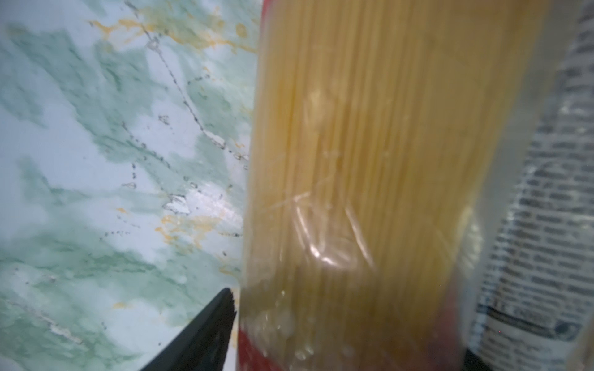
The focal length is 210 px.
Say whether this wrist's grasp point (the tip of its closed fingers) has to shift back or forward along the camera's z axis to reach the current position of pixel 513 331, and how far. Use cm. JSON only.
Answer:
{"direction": "back", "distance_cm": 2.7}

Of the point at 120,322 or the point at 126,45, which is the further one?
the point at 120,322

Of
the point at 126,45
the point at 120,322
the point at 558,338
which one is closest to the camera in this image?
the point at 558,338

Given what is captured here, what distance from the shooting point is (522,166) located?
0.204ft

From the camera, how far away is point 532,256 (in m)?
0.062

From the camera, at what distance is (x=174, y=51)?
87mm

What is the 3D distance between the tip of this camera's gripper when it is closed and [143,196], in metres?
0.092

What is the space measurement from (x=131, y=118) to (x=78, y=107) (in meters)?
0.024

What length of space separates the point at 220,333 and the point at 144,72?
0.352 ft

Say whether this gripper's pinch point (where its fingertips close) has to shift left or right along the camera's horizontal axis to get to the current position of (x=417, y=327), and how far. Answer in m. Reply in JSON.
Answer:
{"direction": "right", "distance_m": 0.033}

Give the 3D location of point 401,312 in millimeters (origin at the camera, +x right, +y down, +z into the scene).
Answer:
(28, 40, 66)

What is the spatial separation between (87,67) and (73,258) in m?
0.089

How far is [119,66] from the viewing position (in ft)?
0.292

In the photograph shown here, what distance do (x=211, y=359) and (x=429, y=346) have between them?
0.078 m

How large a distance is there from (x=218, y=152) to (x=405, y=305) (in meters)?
0.092

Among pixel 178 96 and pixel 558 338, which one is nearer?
pixel 558 338

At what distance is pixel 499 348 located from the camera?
69 millimetres

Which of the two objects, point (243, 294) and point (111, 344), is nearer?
point (243, 294)

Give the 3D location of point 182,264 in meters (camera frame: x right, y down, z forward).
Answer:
(-0.066, 0.040, 0.104)

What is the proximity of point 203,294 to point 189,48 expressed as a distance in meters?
0.110

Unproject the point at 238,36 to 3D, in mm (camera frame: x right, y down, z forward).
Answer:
(-31, -55, 85)

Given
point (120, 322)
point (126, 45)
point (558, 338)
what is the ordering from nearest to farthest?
point (558, 338) < point (126, 45) < point (120, 322)

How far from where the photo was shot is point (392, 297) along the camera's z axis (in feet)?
0.217

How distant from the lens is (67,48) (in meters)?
0.089

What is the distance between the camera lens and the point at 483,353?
0.237 ft

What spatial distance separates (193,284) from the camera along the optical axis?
10.6 cm

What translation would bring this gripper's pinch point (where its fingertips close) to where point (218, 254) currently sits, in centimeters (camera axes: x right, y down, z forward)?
(-4.6, -1.5, 0.8)
